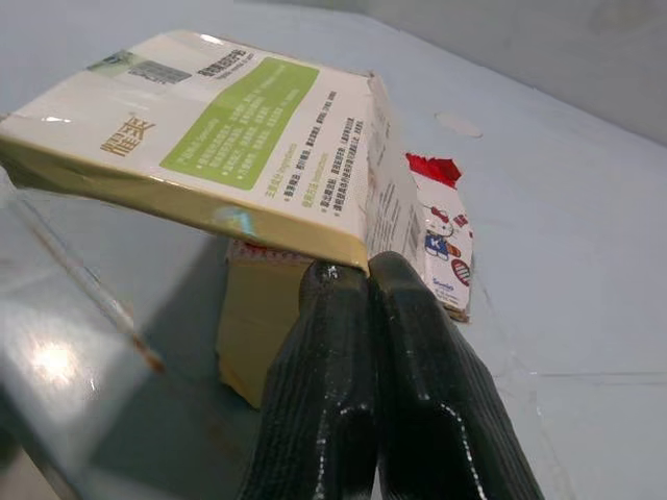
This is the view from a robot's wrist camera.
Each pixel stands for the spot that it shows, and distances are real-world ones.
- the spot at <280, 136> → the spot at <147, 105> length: 3.7 centimeters.
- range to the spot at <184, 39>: 15.6 centimeters.
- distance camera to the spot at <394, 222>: 14.0 centimeters.
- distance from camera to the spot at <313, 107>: 14.2 centimeters.
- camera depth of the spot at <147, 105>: 11.4 centimeters.
